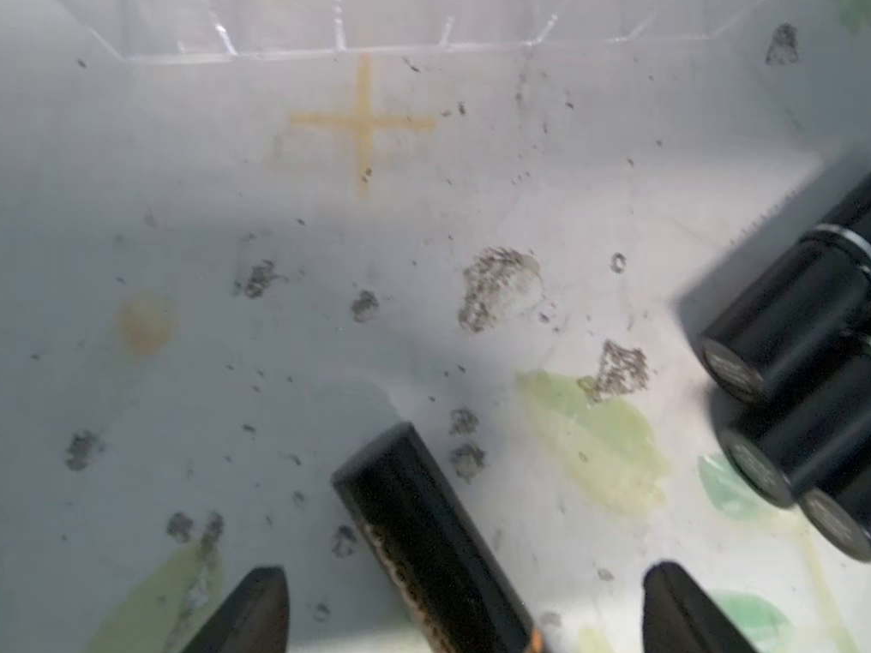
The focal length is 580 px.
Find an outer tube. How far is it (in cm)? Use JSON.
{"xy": [399, 498], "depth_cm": 11.1}
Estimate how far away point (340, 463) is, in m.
0.125
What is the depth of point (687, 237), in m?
0.143
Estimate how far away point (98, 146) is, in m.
0.122
